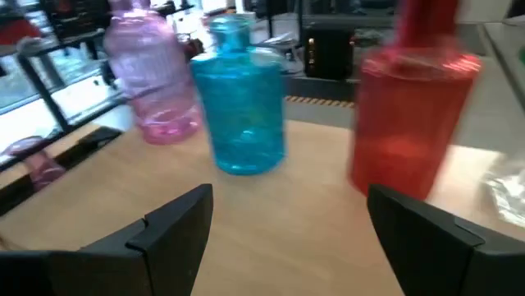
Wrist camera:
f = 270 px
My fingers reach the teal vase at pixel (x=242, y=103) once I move 2.7 cm left, 2.2 cm up and 7.8 cm forward.
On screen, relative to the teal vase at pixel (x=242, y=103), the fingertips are lower.
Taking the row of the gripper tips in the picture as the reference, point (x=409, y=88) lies above it.
